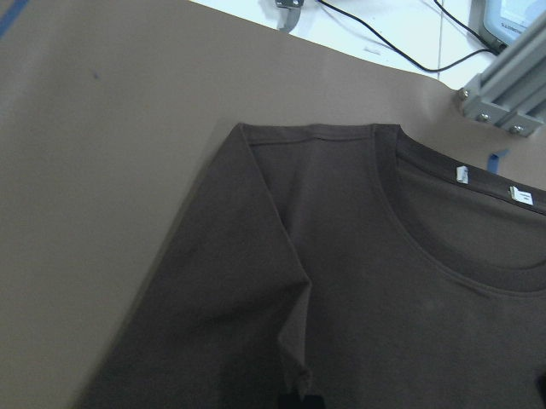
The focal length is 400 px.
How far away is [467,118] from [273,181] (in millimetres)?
191

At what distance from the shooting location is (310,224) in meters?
0.278

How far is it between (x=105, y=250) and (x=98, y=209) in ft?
0.091

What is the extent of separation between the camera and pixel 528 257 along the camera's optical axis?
30.6cm

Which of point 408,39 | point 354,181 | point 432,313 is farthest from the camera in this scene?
point 408,39

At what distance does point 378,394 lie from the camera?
241 millimetres

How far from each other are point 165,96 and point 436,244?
0.228 m

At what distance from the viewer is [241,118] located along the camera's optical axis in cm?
30.0

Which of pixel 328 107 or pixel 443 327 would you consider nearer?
pixel 443 327

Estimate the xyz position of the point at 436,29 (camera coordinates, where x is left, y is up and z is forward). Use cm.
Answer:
(-22.7, 24.7, 55.1)

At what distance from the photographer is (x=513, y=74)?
0.985ft

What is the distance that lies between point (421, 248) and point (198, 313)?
0.539 feet

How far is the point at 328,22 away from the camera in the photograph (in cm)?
51.1

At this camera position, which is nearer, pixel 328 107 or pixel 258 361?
pixel 258 361

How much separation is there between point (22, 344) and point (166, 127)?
16.1 cm

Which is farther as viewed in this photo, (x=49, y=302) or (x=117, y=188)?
(x=117, y=188)

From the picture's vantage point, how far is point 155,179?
0.267 m

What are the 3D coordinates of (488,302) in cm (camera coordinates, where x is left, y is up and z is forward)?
(-15.4, -6.9, 28.3)

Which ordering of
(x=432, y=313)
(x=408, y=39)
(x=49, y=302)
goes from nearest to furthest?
(x=49, y=302), (x=432, y=313), (x=408, y=39)

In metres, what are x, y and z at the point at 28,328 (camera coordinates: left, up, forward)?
(0.134, -0.067, 0.217)

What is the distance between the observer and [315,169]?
29.6 cm

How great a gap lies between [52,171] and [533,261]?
353 mm

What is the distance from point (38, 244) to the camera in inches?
9.25
